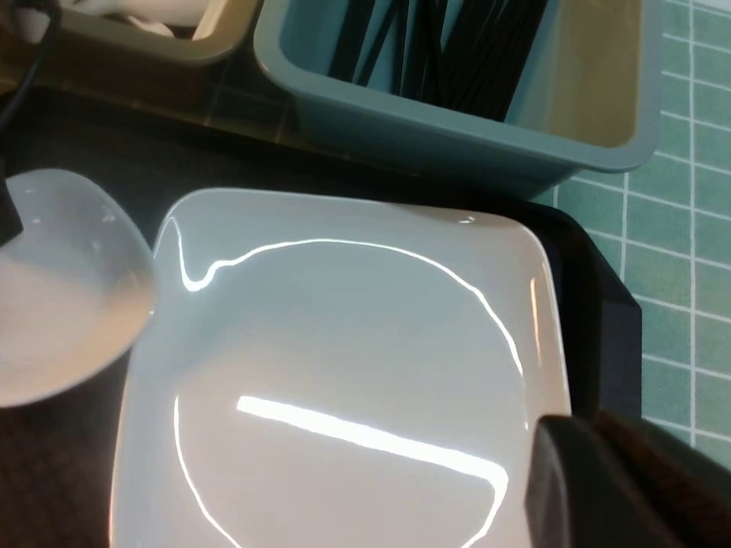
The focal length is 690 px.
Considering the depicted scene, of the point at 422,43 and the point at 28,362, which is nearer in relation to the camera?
the point at 28,362

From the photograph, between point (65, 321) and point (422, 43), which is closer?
point (65, 321)

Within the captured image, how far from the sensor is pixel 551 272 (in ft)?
1.45

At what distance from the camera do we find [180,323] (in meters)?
0.38

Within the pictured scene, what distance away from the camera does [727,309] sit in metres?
0.46

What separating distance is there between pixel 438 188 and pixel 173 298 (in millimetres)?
183

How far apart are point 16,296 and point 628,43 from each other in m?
0.38

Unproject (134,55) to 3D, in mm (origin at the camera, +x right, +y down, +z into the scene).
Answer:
(-128, -121, 383)

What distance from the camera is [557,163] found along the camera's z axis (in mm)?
403

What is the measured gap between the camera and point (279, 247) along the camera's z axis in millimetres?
411

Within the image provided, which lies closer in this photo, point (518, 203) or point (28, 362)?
point (28, 362)

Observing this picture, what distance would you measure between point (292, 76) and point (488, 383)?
0.667ft

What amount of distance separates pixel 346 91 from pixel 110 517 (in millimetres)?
244

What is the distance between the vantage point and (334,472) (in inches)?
14.30

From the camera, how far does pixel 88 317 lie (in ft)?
1.13

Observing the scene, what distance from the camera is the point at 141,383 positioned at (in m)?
0.35

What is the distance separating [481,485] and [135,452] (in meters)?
0.18

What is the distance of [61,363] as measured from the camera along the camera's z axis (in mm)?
329

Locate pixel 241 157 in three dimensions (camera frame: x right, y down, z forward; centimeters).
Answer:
(-8.0, -7.5, 44.4)

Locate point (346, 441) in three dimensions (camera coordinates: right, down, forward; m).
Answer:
(-0.011, 0.090, 0.371)

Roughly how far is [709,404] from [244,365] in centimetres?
28.4
